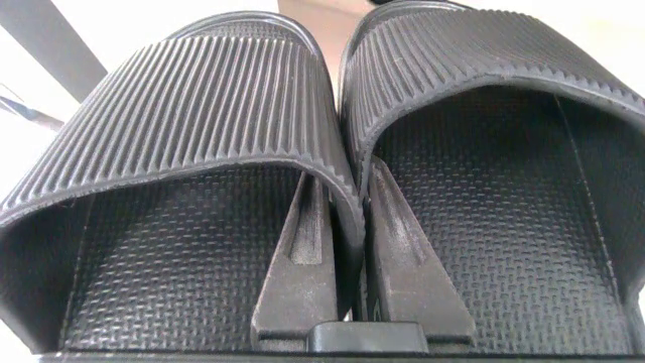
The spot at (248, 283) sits 4.2 in from the camera.
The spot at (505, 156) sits 5.0 in from the camera.
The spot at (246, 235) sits 4.5 in from the camera.
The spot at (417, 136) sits 5.1 in from the camera.
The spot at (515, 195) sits 4.9 in from the camera.
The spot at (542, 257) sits 4.4 in from the camera.
